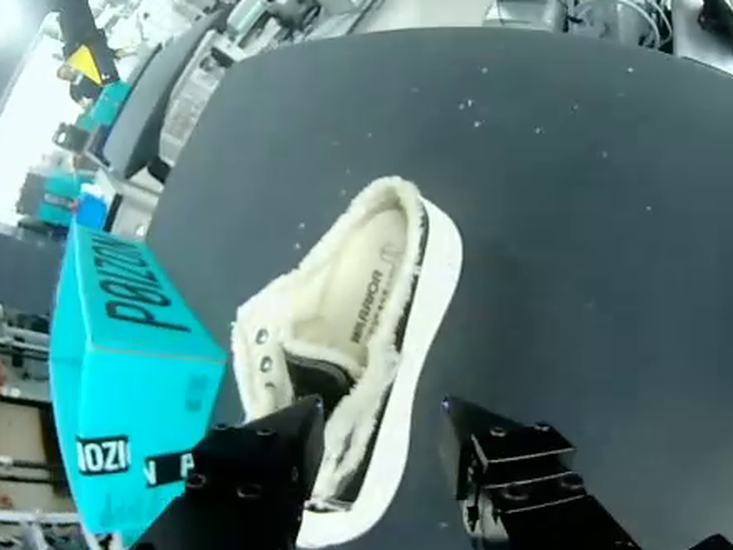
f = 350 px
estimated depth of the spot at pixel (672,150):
6 inches.
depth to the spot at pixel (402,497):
8 inches.
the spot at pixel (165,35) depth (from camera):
118 inches.
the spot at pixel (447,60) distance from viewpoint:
11 inches.
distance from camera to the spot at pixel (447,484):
8 inches.
